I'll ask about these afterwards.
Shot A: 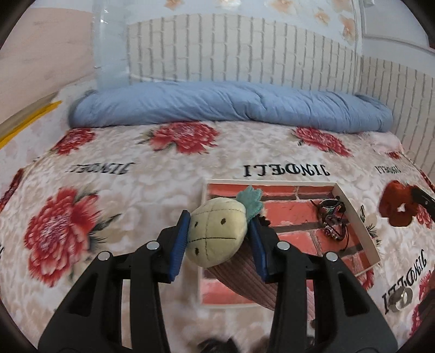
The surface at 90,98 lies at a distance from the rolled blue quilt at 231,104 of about 74.7cm.
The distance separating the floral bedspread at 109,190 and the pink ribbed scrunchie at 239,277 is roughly 36.7cm.
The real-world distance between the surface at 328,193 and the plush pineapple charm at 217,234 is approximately 38.7cm.
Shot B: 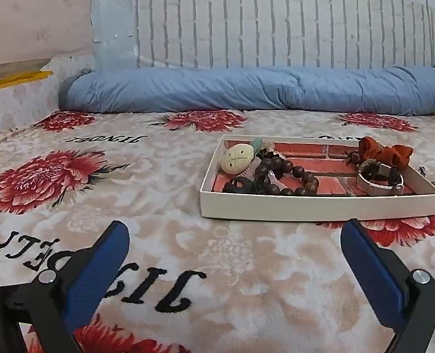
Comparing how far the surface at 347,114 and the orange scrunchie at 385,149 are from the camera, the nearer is the orange scrunchie at 385,149.
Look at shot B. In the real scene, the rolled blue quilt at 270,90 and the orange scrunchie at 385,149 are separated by 59.5cm, point to point.
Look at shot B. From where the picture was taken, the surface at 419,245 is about 22.3cm away.
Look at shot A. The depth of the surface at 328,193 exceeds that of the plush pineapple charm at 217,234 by 26.2cm.
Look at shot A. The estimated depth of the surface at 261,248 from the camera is 7.7cm.
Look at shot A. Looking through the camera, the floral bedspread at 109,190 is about 34.0cm away.
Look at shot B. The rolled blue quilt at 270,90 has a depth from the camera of 86.6cm.
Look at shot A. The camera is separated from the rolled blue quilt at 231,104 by 67.0cm.
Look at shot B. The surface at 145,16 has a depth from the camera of 115.9cm.
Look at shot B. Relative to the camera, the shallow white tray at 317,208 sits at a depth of 28.0cm.
